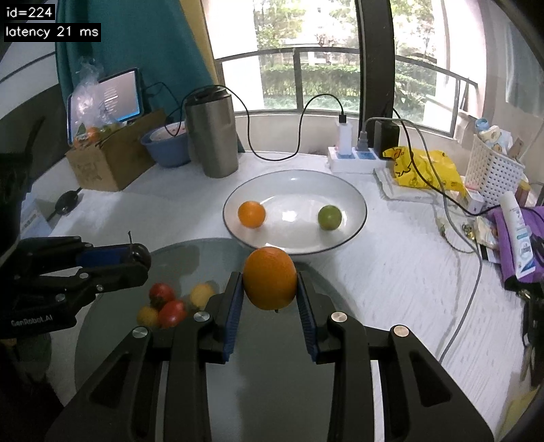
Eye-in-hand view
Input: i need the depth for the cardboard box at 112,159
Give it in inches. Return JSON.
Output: {"answer_in": 13.9}
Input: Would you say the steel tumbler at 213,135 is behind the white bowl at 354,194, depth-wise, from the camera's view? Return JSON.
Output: {"answer": true}
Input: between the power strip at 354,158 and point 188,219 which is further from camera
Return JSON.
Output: {"answer": "power strip at 354,158"}
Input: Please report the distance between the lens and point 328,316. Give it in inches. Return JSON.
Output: {"answer_in": 3.2}
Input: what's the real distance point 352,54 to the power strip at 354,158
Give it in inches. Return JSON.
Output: {"answer_in": 64.4}
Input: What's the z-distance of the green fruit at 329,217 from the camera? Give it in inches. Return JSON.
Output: {"answer_in": 9.0}
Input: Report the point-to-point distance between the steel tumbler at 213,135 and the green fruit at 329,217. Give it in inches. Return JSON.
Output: {"answer_in": 9.6}
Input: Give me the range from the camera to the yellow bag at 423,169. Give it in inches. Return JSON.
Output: {"answer_in": 9.5}
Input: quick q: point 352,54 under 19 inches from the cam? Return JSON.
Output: {"answer": false}
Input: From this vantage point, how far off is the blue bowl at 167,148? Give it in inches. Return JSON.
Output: {"answer_in": 15.4}
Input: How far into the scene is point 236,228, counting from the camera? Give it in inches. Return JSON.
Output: {"answer_in": 9.6}
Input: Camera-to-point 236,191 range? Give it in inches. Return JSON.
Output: {"answer_in": 11.3}
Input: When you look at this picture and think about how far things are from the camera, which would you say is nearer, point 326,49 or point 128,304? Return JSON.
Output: {"answer": "point 128,304"}
